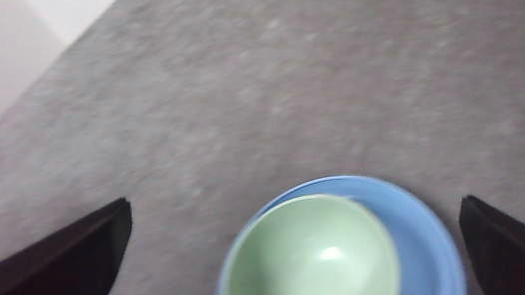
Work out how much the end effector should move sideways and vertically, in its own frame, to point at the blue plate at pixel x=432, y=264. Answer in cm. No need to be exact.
11 right; 18 down

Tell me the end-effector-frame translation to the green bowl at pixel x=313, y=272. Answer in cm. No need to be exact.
2 right; 21 down; 21 forward

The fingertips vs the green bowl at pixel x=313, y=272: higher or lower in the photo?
Higher

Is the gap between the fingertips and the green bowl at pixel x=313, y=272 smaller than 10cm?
No

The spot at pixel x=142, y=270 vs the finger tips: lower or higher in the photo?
Lower

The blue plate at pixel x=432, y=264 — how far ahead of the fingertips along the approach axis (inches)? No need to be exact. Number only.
7

